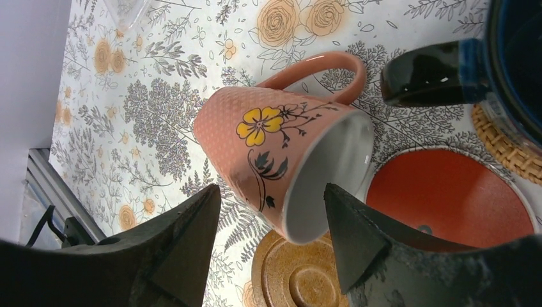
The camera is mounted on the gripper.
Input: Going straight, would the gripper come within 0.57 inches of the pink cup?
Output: No
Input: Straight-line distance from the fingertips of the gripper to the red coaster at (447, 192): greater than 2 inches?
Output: Yes
